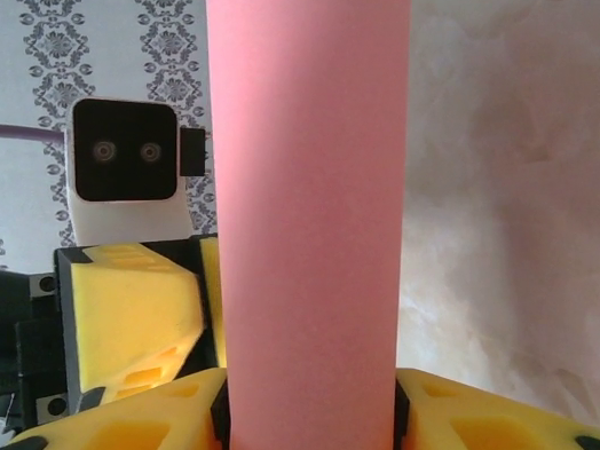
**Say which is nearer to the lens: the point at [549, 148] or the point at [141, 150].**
the point at [549, 148]

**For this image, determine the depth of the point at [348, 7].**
0.060 m

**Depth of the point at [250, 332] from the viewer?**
0.070 m

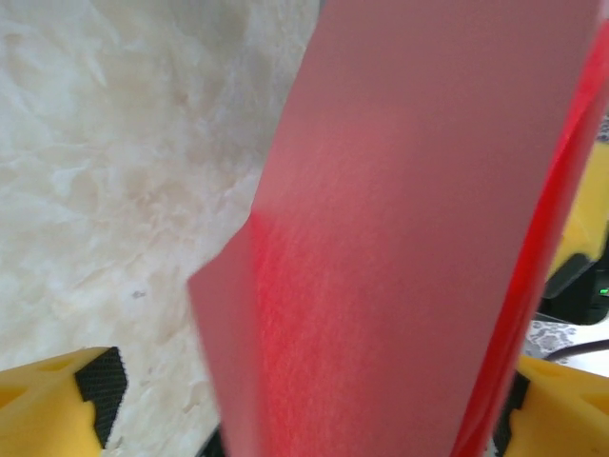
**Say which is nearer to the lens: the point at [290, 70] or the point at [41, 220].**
the point at [41, 220]

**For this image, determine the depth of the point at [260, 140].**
0.453 m

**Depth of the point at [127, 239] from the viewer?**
0.254 m

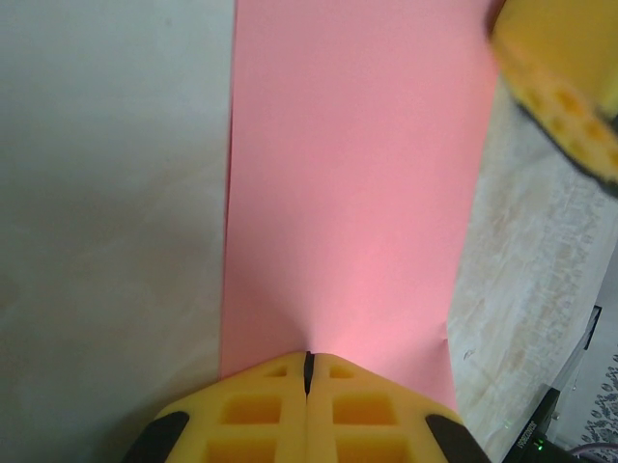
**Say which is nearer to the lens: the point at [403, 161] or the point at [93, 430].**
the point at [93, 430]

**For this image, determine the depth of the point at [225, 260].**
0.070 m

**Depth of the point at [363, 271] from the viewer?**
0.101 m

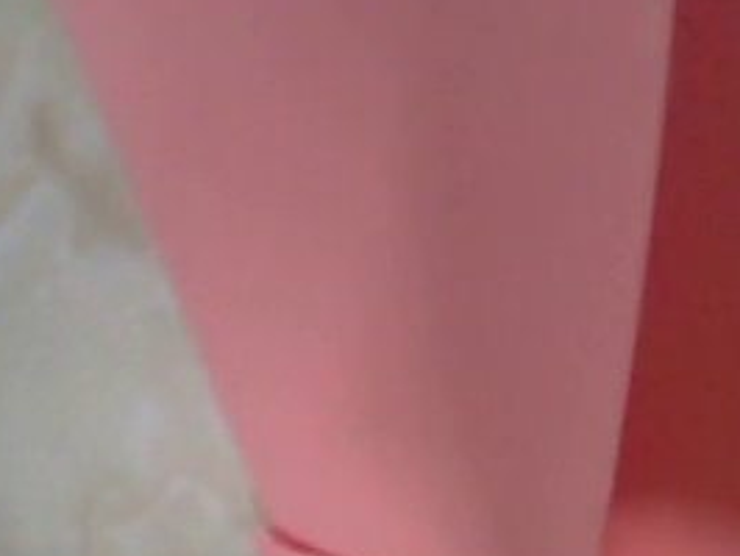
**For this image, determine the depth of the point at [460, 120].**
0.104 m

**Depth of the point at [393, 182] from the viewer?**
0.112 m

